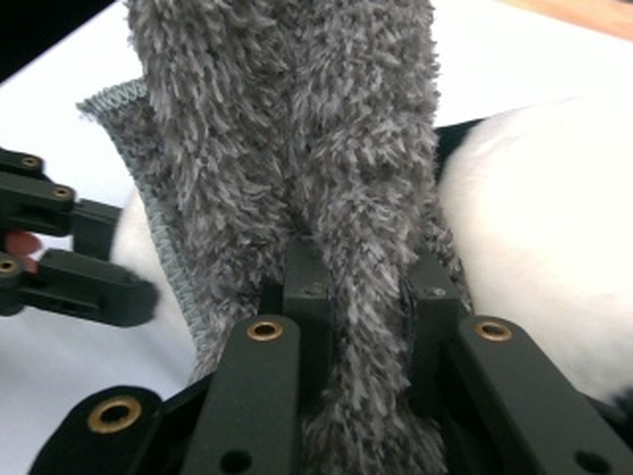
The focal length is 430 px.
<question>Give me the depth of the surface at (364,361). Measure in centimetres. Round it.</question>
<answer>I'd estimate 8 centimetres.</answer>
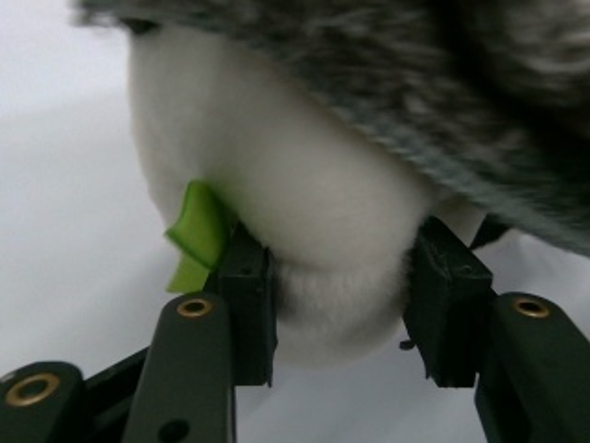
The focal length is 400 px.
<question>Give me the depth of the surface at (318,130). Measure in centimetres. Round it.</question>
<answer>I'd estimate 7 centimetres.</answer>
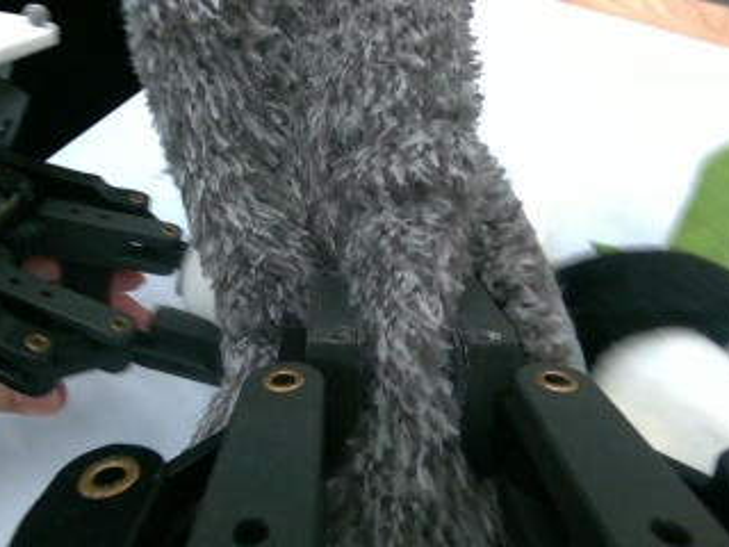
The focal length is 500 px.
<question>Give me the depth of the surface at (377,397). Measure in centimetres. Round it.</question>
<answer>I'd estimate 8 centimetres.</answer>
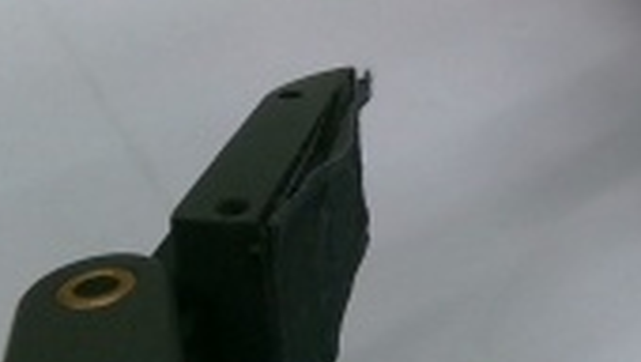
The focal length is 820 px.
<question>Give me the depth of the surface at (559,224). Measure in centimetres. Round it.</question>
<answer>I'd estimate 16 centimetres.</answer>
